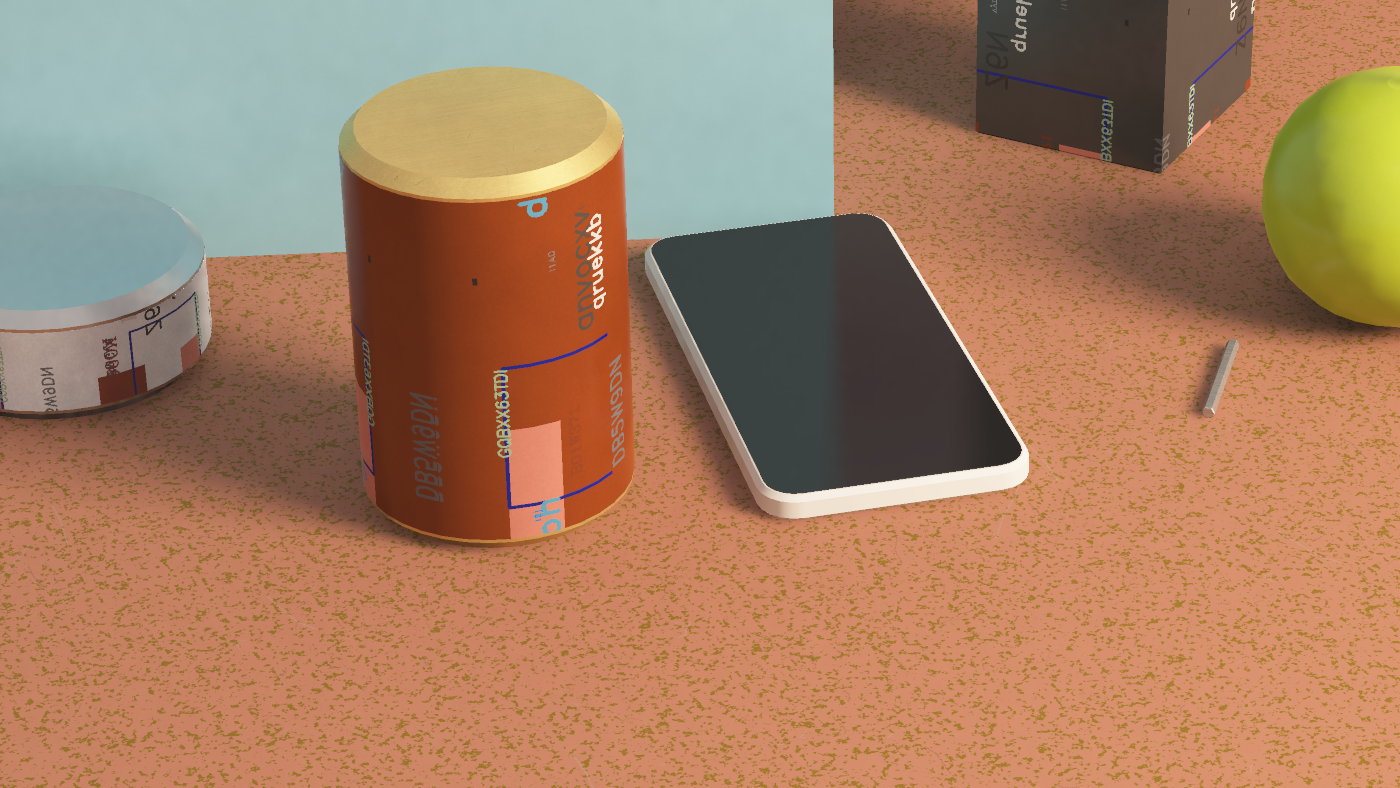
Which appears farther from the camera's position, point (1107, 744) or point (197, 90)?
point (197, 90)

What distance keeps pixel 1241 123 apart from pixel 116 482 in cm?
39.4

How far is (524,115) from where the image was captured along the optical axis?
1.03 m

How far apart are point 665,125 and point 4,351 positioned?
21.3 cm

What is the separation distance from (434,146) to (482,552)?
4.42 inches

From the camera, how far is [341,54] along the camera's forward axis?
1173 millimetres

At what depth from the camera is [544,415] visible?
1.04m

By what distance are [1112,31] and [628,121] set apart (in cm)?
15.6

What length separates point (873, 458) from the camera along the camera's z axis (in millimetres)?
1077

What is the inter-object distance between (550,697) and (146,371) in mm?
192

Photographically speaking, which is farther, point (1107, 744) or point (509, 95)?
point (509, 95)

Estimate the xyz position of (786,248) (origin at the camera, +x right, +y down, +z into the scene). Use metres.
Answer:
(0.026, -0.043, 1.184)

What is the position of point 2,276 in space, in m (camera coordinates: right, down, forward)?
(-0.197, -0.033, 1.122)

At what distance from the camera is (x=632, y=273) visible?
3.904 feet

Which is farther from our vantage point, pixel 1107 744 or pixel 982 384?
pixel 982 384

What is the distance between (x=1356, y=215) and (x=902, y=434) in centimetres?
14.4

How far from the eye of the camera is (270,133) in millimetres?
1185

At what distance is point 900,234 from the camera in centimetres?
120.8

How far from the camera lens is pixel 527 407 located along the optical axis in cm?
103.3

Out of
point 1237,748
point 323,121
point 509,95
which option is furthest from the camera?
point 323,121

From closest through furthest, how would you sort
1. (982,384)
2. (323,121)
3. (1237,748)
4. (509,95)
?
1. (1237,748)
2. (509,95)
3. (982,384)
4. (323,121)

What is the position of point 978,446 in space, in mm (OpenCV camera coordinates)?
(76, 14, 1082)

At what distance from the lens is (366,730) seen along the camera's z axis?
38.76 inches
